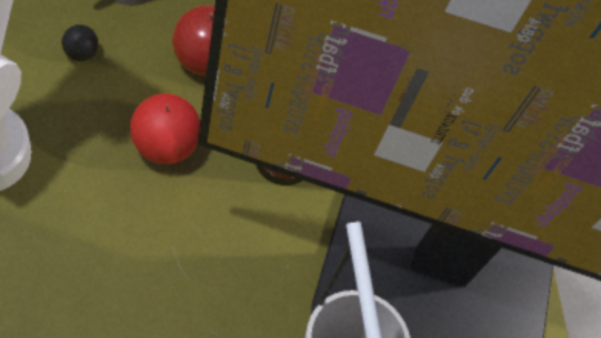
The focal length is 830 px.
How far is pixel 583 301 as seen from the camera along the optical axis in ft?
5.52

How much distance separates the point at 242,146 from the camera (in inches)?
28.10

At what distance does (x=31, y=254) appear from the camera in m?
0.78

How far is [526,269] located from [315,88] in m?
0.36

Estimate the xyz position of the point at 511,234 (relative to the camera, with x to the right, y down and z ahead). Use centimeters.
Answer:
(17.3, 5.4, 71.2)

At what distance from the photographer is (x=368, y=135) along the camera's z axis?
0.65m

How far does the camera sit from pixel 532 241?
71.3cm

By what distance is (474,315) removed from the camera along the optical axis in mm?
823

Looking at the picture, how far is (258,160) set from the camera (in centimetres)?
72.6

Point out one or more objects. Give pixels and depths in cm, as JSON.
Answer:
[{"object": "monitor", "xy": [546, 125], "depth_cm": 58.3}, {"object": "ball", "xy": [80, 42], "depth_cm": 86.8}]

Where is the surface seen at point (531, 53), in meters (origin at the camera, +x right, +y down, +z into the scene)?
(0.142, -0.072, 0.529)

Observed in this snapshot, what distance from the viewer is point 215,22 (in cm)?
58.6
